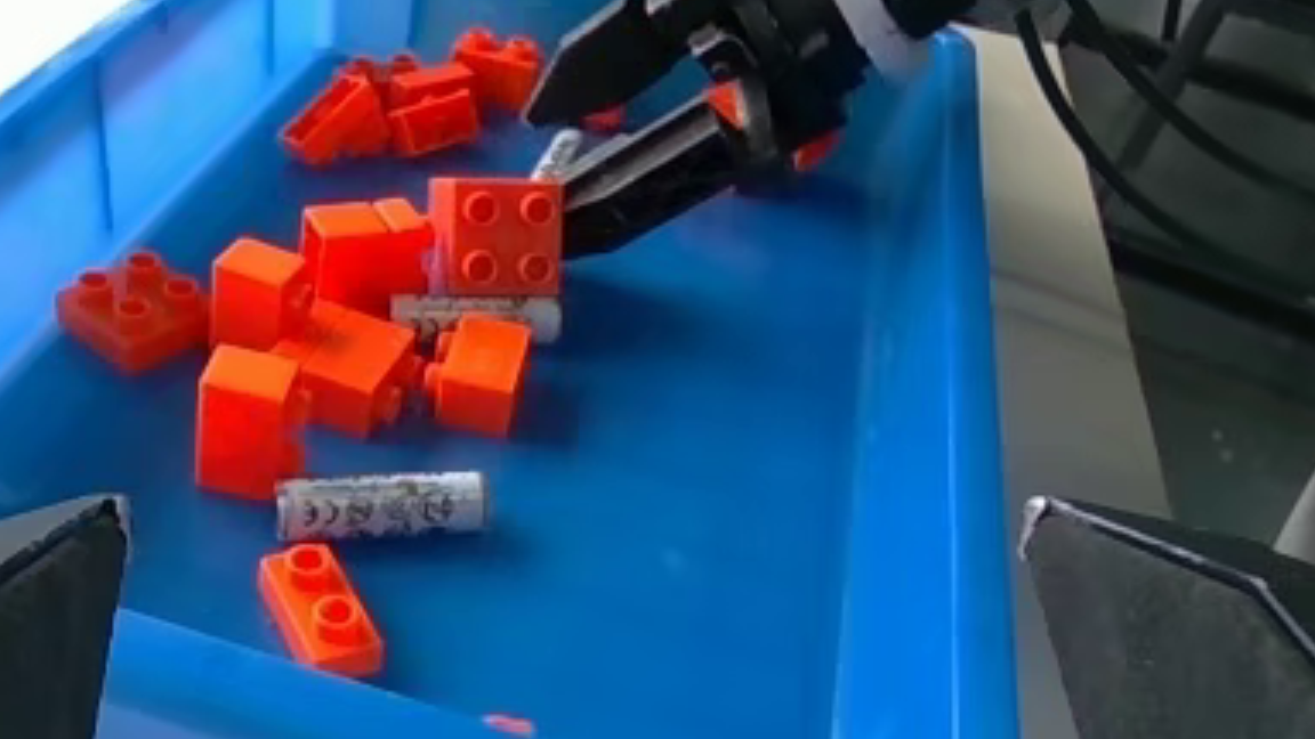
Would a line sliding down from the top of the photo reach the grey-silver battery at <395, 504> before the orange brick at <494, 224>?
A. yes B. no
B

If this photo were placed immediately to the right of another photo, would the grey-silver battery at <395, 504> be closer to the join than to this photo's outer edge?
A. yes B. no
A

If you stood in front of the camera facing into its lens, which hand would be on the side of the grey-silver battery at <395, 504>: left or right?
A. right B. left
A

